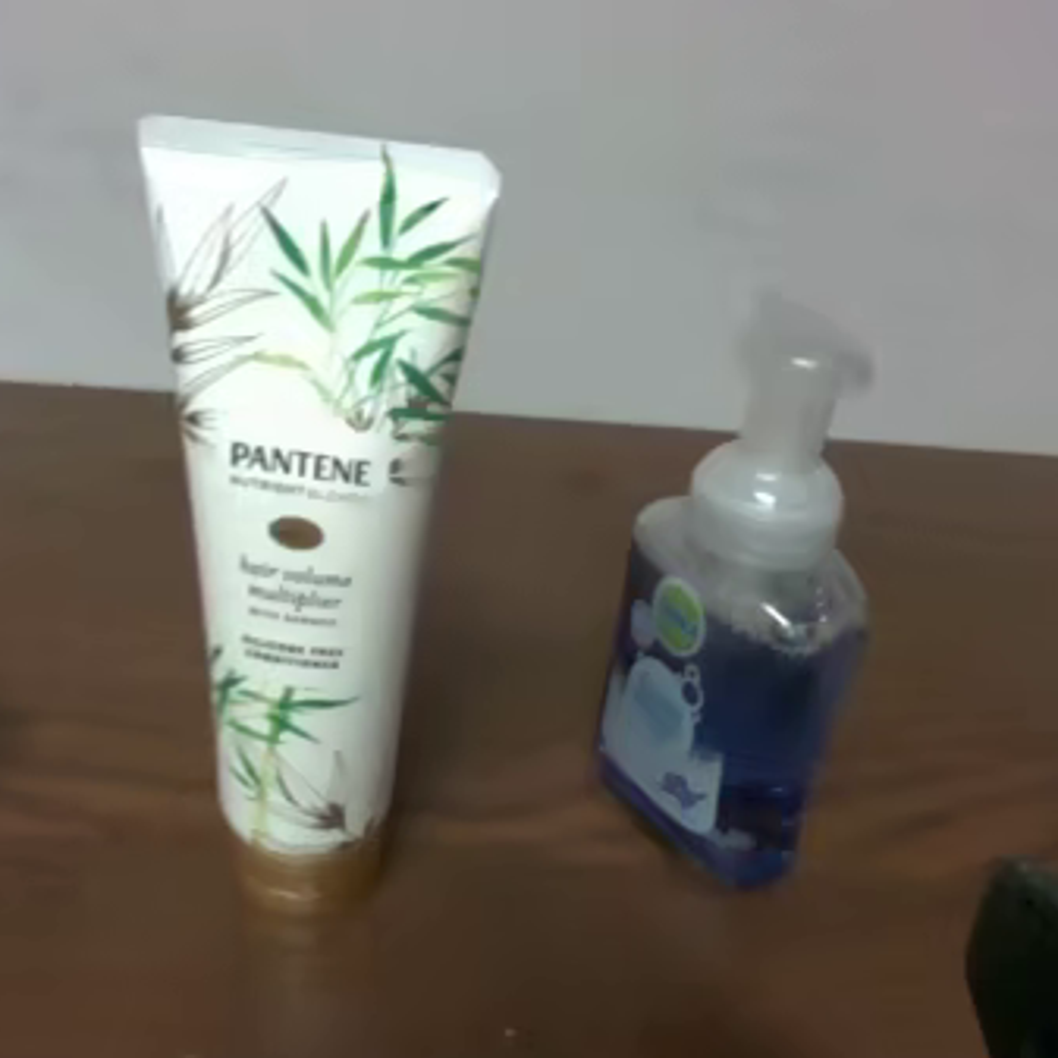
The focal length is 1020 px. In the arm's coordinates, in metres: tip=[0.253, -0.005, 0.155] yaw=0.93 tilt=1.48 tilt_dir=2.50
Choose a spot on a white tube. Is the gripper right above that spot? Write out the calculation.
White tube: at (318, 230)
Where the gripper would land: below the picture
Gap right in the picture ~ -0.033 m
Gap up in the picture ~ 0.150 m
Picture right, in the arm's axes = (cos(yaw), sin(yaw)) = (cos(0.93), sin(0.93)) = (0.598, 0.802)
Picture up, in the arm's axes = (-sin(yaw), cos(yaw)) = (-0.802, 0.598)
Move = gap right * picture right + gap up * picture up = -0.033 * (0.598, 0.802) + 0.150 * (-0.802, 0.598) = (-0.140, 0.063) m
New position = tip + move = (0.253, -0.005) + (-0.140, 0.063) = (0.113, 0.058) m
Length of the move = sqrt((-0.140)**2 + 0.063**2) = 0.154 m
Lined up (within 0.02 m)? 0.154 >= 0.02, so no
